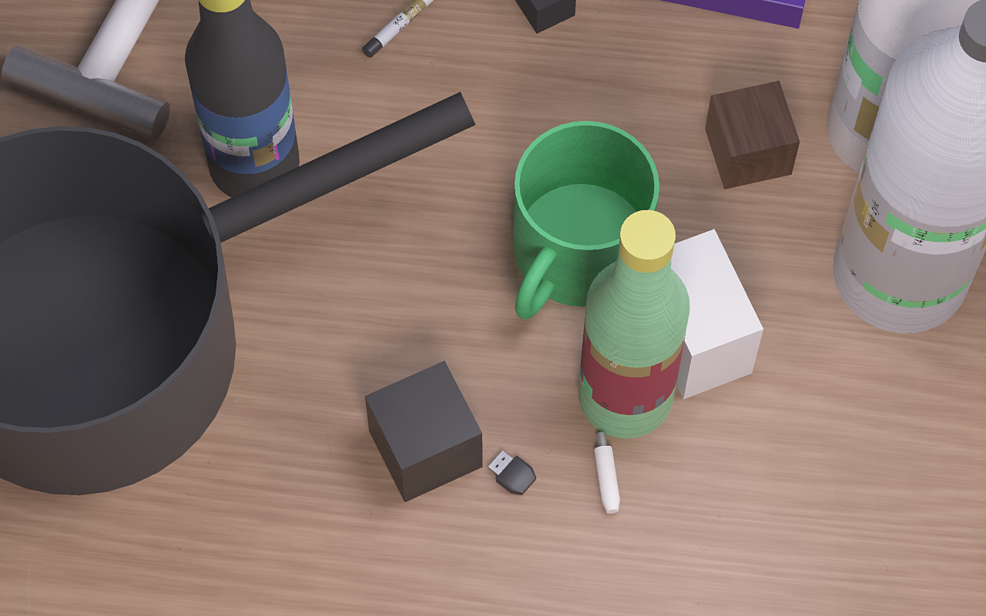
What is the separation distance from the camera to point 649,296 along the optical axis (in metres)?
1.372

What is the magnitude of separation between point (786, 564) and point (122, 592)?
40.6 cm

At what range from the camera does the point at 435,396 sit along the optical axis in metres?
1.482

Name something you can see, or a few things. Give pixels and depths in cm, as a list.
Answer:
- block (424,431): 147.3 cm
- plug (606,474): 151.2 cm

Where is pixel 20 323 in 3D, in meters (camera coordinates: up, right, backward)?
(-0.010, -0.301, -1.561)

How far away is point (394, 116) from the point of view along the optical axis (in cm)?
162.7

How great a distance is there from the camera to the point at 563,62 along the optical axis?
1.644 metres

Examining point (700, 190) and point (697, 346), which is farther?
point (700, 190)

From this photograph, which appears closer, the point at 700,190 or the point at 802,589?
the point at 802,589

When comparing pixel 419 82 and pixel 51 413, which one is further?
pixel 419 82

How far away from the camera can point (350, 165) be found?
1466 millimetres

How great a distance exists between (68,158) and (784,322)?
0.463m

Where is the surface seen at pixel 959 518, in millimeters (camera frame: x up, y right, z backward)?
(-130, 288, -1513)

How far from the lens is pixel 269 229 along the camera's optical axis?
159.2cm

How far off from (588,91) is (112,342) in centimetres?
35.6

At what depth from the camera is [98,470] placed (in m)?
1.482

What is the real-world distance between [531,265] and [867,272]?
20.8 centimetres

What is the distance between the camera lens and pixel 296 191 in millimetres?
1467
